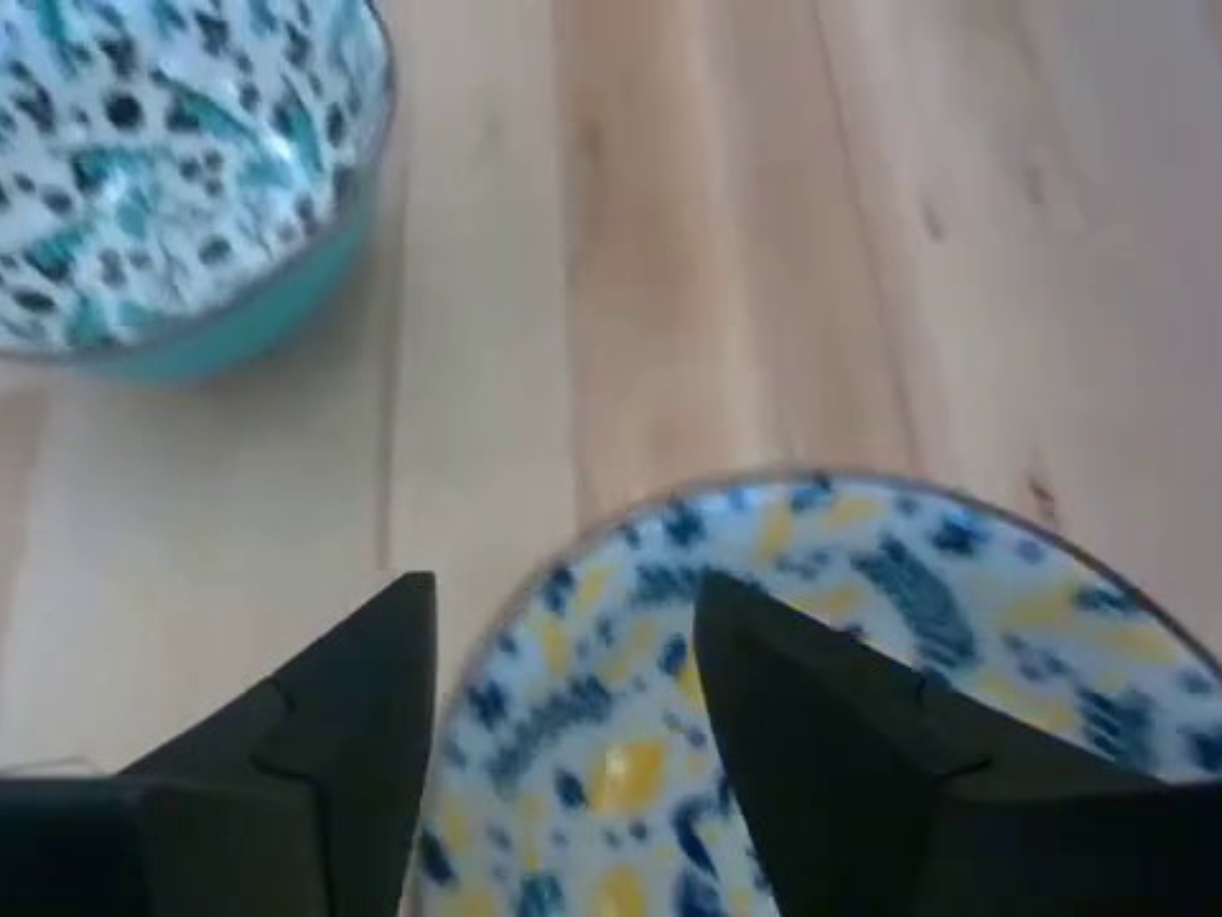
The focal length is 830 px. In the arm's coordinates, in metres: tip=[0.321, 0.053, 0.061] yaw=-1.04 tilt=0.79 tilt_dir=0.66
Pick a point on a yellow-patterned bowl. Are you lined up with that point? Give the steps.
Yellow-patterned bowl: at (627, 683)
Where the gripper would land if lowered straight down: (582, 685)
Offset right in the image ~ 0.008 m
Offset up in the image ~ 0.000 m
Image right, in the arm's axes = (cos(yaw), sin(yaw)) = (cos(-1.04), sin(-1.04)) = (0.506, -0.862)
Image up, in the arm's axes = (-sin(yaw), cos(yaw)) = (0.862, 0.506)
Move = offset right * image right + offset up * image up = 0.008 * (0.506, -0.862) + 0.000 * (0.862, 0.506) = (0.004, -0.007) m
Target = tip + move = (0.321, 0.053) + (0.004, -0.007) = (0.325, 0.046) m
Distance to move = sqrt(0.004**2 + (-0.007)**2) = 0.008 m
Lined up (within 0.02 m)? 0.008 < 0.02, so yes
